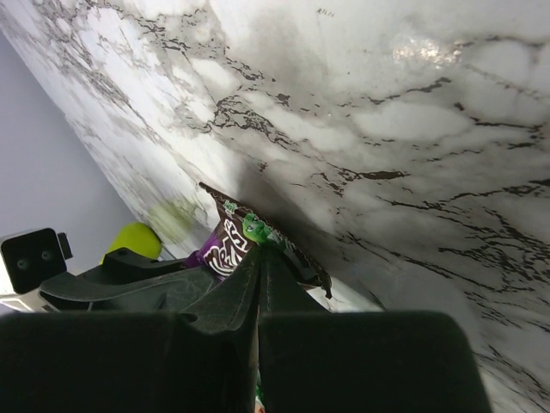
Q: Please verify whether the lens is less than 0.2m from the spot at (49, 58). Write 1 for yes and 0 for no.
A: 0
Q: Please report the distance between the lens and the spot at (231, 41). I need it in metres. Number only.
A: 0.090
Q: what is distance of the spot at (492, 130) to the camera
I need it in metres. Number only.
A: 0.055
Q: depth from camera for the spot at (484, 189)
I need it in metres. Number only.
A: 0.062
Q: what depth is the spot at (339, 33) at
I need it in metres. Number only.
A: 0.065
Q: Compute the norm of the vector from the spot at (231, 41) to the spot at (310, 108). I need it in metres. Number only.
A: 0.030
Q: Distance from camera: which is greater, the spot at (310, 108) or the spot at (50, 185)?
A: spot at (50, 185)
